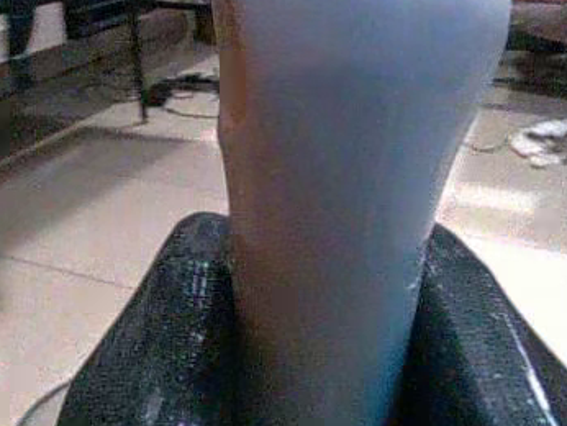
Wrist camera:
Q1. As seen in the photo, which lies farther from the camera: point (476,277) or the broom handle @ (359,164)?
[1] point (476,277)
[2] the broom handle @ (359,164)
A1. [1]

